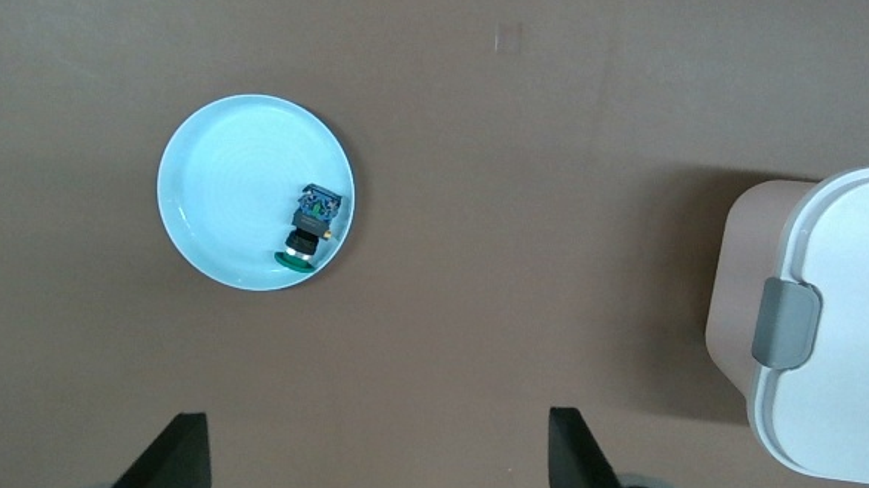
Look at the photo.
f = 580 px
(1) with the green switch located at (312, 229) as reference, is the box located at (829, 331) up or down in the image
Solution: Down
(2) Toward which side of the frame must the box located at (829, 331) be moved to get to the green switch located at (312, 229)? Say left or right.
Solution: Left
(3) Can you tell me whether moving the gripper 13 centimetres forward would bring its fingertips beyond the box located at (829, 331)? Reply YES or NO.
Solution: NO
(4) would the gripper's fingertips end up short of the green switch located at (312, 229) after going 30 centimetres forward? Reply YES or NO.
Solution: YES
